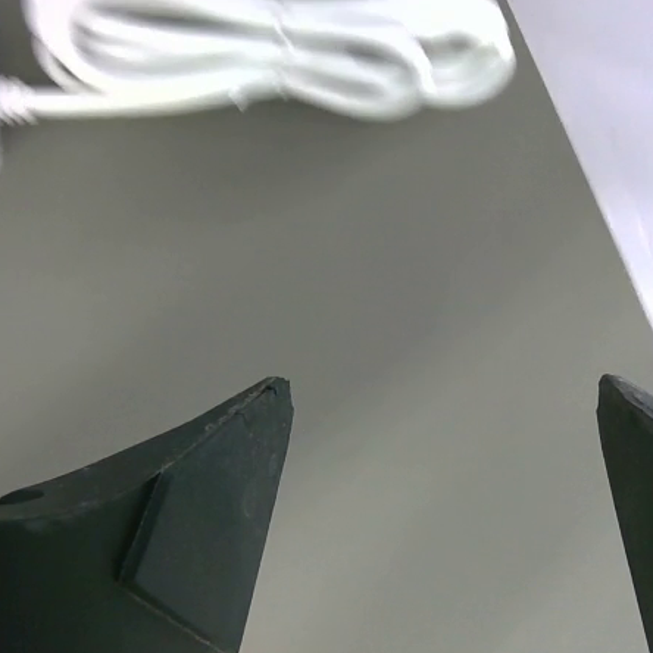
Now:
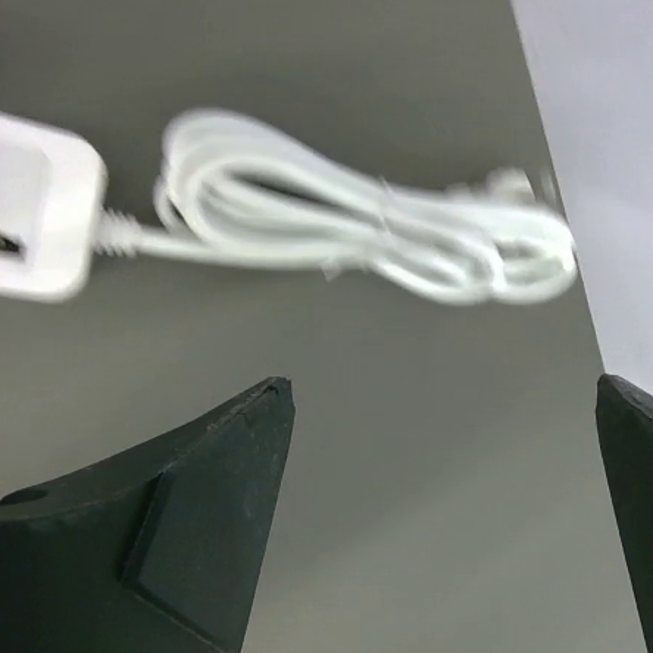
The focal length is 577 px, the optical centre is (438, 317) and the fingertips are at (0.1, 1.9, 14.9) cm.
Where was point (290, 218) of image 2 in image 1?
[179, 48]
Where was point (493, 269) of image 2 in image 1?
[419, 71]
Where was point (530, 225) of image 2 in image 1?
[450, 10]
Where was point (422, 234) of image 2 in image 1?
[331, 42]
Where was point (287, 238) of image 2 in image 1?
[184, 72]
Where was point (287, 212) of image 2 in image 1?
[173, 42]
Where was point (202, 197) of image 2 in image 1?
[78, 41]
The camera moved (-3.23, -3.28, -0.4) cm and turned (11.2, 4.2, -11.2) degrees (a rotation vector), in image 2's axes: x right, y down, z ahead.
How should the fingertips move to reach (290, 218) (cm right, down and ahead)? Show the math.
In image 1: (179, 48)
Lens distortion: small
Corrected for the turn = (179, 48) rotated by (-11.2, -4.2, 11.2) degrees = (194, 123)
Shift in x = 194 - 290 = -96 px
Pixels from centre = 194 - 438 = -244 px
Depth = (focal length * move right - pixels from centre * move ahead) / shift = (577 * (-3.23) - (-244) * (-0.4)) / (-96) = (-1863.71 - 97.6) / (-96) = -1961.31 / (-96) = 20.4 cm
Right of the camera = (x - centre x) * depth / focal length = (290 - 438) * 20.4 / 577 = -5.2 cm
Down from the camera = (y - centre y) * depth / focal length = (218 - 317) * 20.4 / 577 = -3.5 cm
From the fingertips = (right, down, depth) - fingertips = (-5.2, -3.5, 20.4) - (0.1, 1.9, 14.9) = (-5.3, -5.4, 5.5) cm
Would closing now pinch that exact spot? no
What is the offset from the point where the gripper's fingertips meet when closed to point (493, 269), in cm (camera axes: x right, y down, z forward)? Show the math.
In image 1: (419, 71)
Lens distortion: small
Corrected for the turn = (419, 71) rotated by (-11.2, -4.2, 11.2) degrees = (414, 191)
Shift in x = 414 - 493 = -79 px
Pixels from centre = 414 - 438 = -24 px
Depth = (focal length * move right - pixels from centre * move ahead) / shift = (577 * (-3.23) - (-24) * (-0.4)) / (-79) = (-1863.71 - 9.6) / (-79) = -1873.31 / (-79) = 23.7 cm
Right of the camera = (x - centre x) * depth / focal length = (493 - 438) * 23.7 / 577 = 2.3 cm
Down from the camera = (y - centre y) * depth / focal length = (269 - 317) * 23.7 / 577 = -2.0 cm
From the fingertips = (right, down, depth) - fingertips = (2.3, -2.0, 23.7) - (0.1, 1.9, 14.9) = (2.2, -3.9, 8.8) cm
Would closing now pinch that exact spot? no
